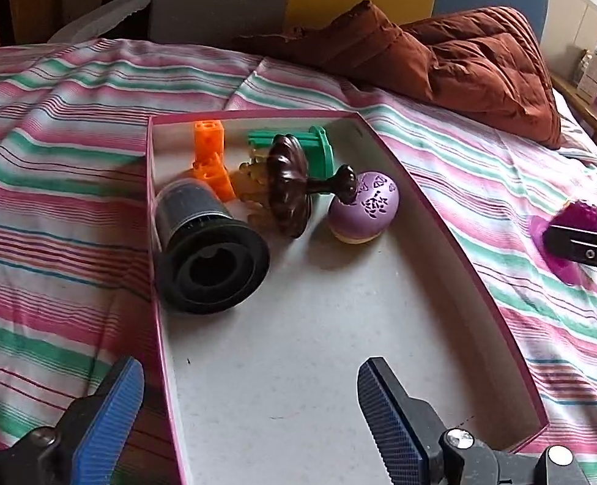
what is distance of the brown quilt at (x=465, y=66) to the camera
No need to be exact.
About 470 mm.

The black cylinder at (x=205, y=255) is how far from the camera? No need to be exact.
The black cylinder at (x=205, y=255) sits about 178 mm away.

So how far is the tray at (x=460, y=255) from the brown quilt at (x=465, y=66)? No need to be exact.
It's about 384 mm.

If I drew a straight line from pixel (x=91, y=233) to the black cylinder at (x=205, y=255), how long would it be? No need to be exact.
~106 mm

